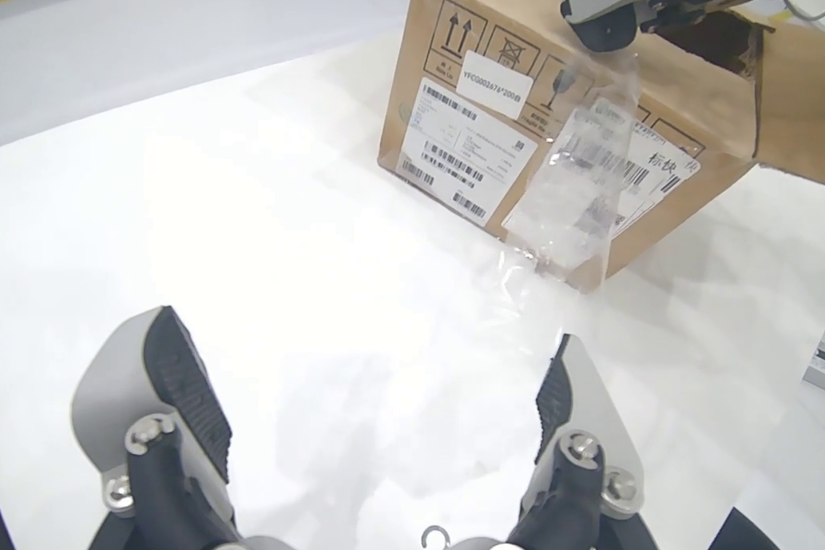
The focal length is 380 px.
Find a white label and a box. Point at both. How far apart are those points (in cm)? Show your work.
White label: pixel (490, 83), depth ≈ 25.7 cm
Box: pixel (735, 92), depth ≈ 22.1 cm
Gap in the image plane ≈ 15.0 cm
Depth gap = 25.7 − 22.1 = 3.6 cm
Straight-line distance = √(gap in the image plane² + depth gap²) = √(15.0² + 3.6²) = 15.4 cm
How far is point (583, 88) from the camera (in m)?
0.228
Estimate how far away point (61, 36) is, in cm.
131.9
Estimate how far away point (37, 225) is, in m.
0.287
